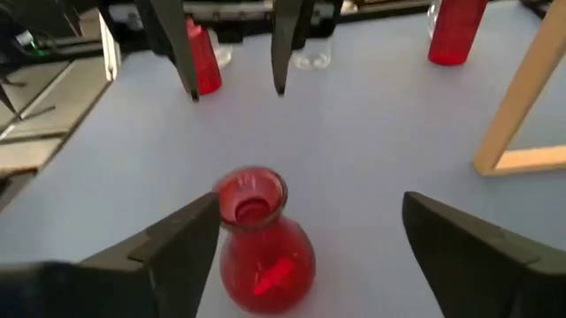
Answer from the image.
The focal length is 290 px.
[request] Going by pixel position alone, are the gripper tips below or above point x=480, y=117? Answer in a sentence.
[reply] The gripper tips appear below point x=480, y=117 in the image.
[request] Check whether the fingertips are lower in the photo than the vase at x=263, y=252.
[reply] No.
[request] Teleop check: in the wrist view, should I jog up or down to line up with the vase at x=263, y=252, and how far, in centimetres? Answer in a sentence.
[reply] In the wrist camera image, the vertical offset of the vase at x=263, y=252 from the gripper's pointing line is 4.9 cm down.
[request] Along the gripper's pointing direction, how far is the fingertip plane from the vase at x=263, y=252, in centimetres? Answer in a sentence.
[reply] Only counting the approach direction, the vase at x=263, y=252 is forward of the fingertip plane by 3.5 cm.
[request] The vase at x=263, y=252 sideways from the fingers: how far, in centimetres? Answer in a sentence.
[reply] The left/right displacement of the vase at x=263, y=252 relative to the tool tip is 2.1 cm to the left.
